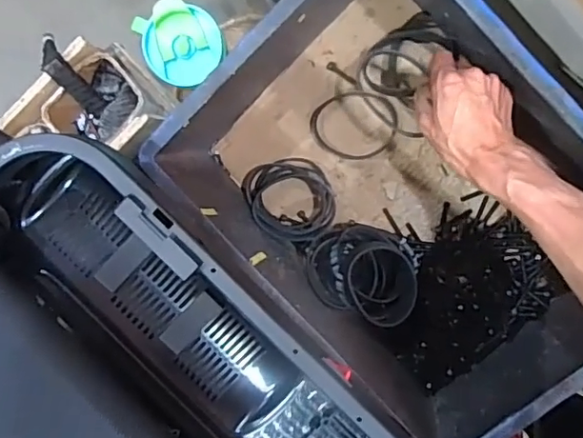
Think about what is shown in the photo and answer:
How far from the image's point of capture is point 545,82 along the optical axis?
0.497m

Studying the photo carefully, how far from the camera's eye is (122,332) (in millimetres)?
438

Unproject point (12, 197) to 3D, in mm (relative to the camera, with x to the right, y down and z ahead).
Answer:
(-218, -17, 431)

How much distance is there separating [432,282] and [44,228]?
18.37 inches

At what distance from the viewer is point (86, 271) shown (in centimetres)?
44.0

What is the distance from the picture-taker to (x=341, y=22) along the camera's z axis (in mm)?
671

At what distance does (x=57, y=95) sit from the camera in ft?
2.271

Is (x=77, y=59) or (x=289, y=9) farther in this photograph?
(x=77, y=59)

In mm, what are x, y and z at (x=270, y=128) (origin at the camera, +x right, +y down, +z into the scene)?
(-28, -118, 713)

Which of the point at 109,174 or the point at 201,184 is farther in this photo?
the point at 201,184

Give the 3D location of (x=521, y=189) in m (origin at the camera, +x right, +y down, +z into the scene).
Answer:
(0.199, -0.026, 0.477)

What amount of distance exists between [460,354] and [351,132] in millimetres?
310

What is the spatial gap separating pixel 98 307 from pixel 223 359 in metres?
0.107

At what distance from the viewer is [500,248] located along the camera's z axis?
68.0cm

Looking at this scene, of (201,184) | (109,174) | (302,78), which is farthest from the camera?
(302,78)

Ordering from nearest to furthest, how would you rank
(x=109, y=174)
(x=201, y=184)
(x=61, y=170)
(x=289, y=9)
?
(x=109, y=174) < (x=61, y=170) < (x=289, y=9) < (x=201, y=184)

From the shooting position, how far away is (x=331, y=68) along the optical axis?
0.679m

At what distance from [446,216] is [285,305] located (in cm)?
25.2

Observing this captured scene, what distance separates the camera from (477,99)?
51.5cm

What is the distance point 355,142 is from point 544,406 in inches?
14.17

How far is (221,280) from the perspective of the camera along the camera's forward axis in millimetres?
385

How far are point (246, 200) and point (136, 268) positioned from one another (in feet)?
0.863

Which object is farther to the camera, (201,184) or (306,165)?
(306,165)
